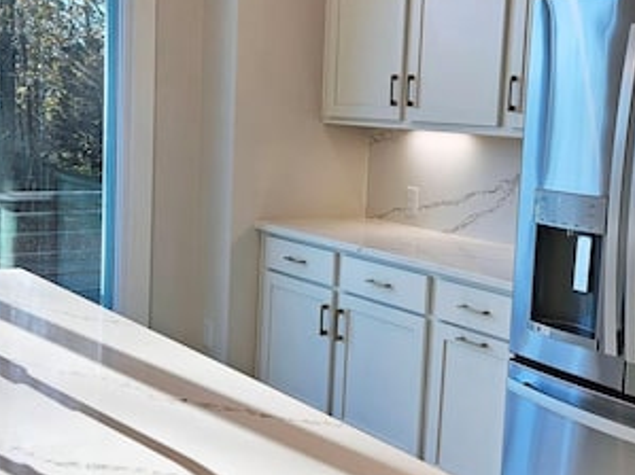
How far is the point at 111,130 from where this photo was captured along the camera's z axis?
13.2 ft

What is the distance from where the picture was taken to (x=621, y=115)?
2.14 m

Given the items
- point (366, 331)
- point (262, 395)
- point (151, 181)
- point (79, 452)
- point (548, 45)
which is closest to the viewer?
point (79, 452)

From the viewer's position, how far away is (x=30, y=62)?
3.82 meters

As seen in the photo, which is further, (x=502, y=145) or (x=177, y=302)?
(x=177, y=302)

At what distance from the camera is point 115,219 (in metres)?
4.08

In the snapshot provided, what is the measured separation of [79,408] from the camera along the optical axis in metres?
1.37

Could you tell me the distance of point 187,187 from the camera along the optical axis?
13.7 ft

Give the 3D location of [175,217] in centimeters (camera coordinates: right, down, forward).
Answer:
(-63, -9, 417)

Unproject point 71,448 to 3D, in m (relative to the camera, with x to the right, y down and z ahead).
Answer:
(-0.31, 0.27, 1.22)

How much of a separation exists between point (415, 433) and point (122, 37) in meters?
2.09

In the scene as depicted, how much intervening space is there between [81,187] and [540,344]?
232 centimetres

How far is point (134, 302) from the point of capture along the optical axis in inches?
163

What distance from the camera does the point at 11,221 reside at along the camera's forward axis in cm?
388

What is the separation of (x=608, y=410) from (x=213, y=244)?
7.34 ft

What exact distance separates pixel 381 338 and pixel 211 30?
1.63 metres

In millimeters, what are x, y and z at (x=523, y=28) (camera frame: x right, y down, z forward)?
(704, -719, 3011)

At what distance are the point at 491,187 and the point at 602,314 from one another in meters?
1.42

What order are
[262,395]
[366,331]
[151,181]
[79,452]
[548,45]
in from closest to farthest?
[79,452], [262,395], [548,45], [366,331], [151,181]

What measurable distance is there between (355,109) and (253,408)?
2.59m

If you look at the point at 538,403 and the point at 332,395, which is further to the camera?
the point at 332,395

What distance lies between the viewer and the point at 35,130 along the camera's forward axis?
386 cm

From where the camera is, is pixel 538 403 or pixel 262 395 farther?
pixel 538 403
